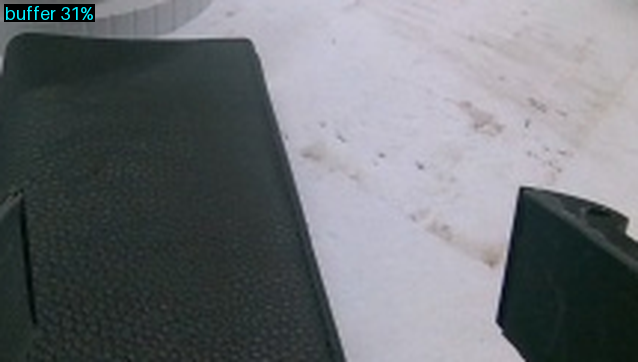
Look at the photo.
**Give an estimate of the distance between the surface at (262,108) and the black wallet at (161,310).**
9.2 centimeters.

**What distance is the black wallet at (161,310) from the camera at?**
15.4 centimeters.

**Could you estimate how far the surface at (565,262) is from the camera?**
9.7 centimeters.

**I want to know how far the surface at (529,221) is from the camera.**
10.6 centimeters.

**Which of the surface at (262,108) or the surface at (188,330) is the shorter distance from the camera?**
The surface at (188,330).

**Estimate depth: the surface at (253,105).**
22.4 centimeters.

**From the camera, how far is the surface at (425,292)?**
19.8 centimeters.

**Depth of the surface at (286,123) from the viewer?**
24.7 centimeters.

